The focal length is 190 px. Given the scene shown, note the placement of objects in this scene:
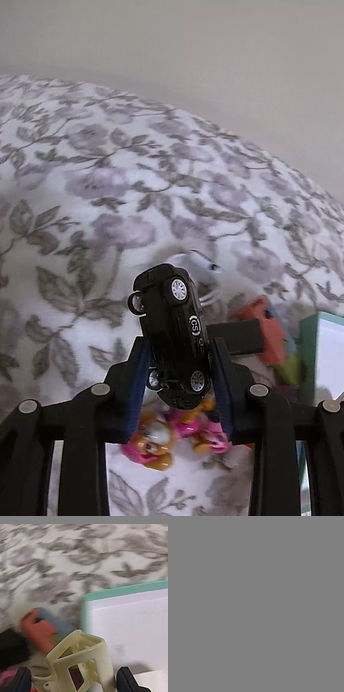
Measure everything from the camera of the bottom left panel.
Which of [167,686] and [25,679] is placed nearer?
[25,679]

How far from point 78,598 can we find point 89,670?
15.0cm

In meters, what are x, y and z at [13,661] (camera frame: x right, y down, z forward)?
(-0.086, 0.065, 0.210)

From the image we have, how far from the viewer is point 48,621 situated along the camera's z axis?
0.730 feet

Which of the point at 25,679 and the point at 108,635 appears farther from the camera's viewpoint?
the point at 108,635

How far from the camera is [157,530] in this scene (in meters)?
0.306

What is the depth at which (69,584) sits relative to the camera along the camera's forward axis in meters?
0.272

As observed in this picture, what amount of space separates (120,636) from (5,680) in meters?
0.136

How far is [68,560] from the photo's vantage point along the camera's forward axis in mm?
302

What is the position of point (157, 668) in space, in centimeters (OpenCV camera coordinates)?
(7.8, 6.2, 17.8)

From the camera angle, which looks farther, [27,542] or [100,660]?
[27,542]

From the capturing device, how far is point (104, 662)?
0.102m

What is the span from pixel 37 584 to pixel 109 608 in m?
0.126

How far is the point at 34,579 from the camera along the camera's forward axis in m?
0.296

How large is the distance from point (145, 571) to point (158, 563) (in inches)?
1.07

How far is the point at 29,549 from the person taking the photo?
1.150 feet

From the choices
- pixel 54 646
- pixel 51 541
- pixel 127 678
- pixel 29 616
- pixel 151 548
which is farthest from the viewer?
pixel 51 541

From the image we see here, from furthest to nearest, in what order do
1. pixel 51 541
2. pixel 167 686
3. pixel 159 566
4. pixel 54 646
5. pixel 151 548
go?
1. pixel 51 541
2. pixel 151 548
3. pixel 159 566
4. pixel 54 646
5. pixel 167 686

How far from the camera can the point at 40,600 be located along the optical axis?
0.266m

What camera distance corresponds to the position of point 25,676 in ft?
0.317

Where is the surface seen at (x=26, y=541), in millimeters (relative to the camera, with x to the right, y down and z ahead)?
(-121, -146, 373)

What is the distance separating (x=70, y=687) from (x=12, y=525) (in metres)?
0.479

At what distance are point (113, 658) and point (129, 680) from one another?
10.3 centimetres
